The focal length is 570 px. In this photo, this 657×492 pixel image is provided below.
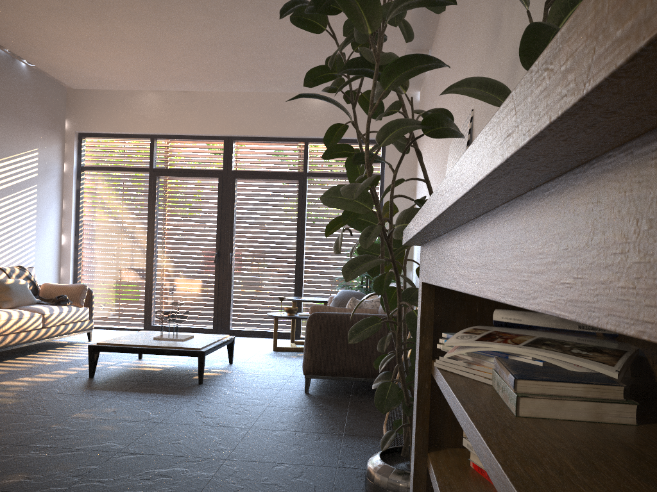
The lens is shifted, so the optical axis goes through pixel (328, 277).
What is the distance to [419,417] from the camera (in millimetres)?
1406

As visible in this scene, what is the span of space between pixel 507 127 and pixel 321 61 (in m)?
6.63

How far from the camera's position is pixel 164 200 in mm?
8426

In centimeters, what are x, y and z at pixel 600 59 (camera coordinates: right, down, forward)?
(9, -8, 20)

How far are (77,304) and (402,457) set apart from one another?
583cm

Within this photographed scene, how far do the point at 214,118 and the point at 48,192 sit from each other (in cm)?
255

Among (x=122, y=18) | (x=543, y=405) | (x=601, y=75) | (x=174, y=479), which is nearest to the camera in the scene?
(x=601, y=75)

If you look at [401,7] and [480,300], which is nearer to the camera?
[480,300]

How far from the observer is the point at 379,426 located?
12.6 ft

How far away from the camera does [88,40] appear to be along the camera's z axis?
6.17 meters

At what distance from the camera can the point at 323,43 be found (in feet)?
19.6

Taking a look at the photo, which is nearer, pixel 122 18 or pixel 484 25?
pixel 484 25

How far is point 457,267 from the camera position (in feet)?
2.69

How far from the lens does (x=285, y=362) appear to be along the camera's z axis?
6201 millimetres

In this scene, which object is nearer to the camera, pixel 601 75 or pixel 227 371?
pixel 601 75

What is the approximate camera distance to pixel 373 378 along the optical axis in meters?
4.73

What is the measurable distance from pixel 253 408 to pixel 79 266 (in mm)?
5487

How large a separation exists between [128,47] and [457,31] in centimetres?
389

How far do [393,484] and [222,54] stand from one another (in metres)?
5.72

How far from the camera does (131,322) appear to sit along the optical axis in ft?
27.9

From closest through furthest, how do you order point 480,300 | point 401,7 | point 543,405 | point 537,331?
1. point 543,405
2. point 537,331
3. point 480,300
4. point 401,7

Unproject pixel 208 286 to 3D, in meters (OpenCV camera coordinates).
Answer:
(-1.77, 0.13, 8.39)

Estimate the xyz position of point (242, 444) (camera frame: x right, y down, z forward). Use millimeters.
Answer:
(-508, 985, 3344)
